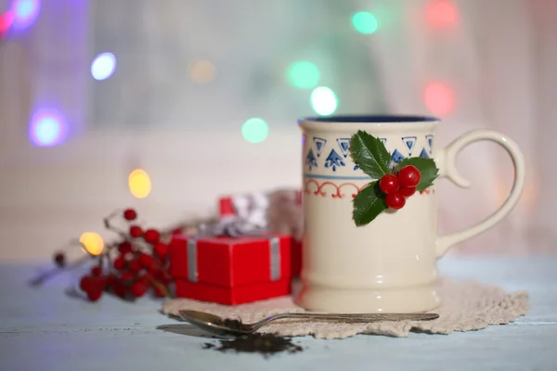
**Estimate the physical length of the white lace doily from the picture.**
0.221 meters

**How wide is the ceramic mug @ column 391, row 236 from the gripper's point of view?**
0.096 meters

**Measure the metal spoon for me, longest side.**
0.143 meters

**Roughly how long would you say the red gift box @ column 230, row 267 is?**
0.076 meters

